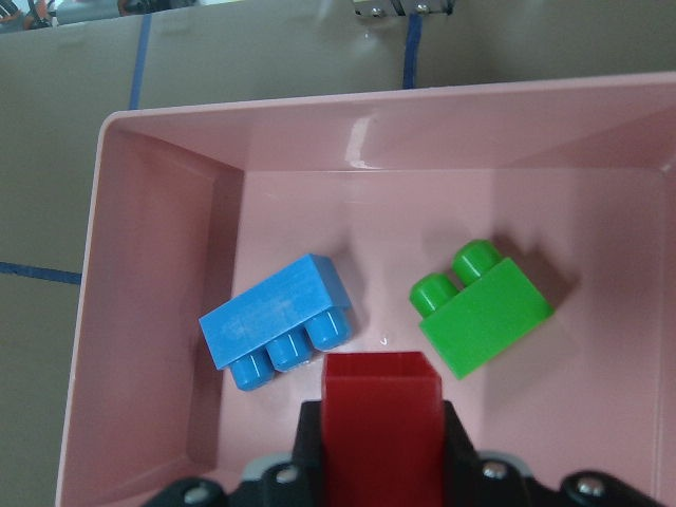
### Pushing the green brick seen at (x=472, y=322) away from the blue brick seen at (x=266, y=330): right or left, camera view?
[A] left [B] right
[B] right

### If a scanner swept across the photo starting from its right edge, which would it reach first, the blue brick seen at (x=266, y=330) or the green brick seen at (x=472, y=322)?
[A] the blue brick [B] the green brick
[B] the green brick

